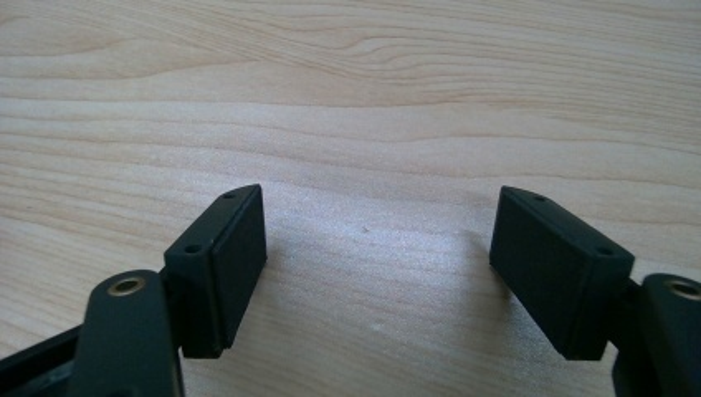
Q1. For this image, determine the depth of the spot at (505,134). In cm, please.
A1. approximately 12.7 cm

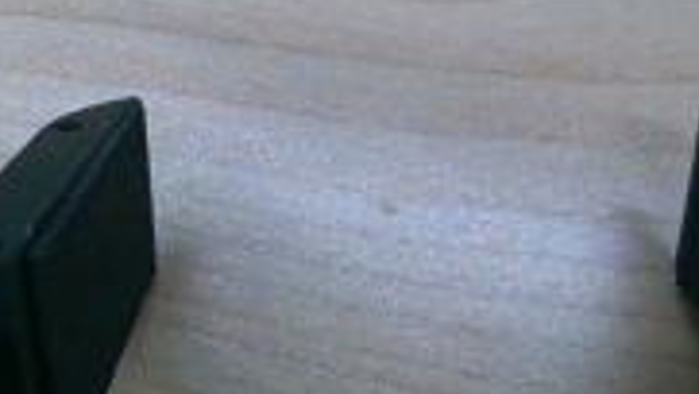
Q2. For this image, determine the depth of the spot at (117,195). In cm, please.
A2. approximately 8.3 cm

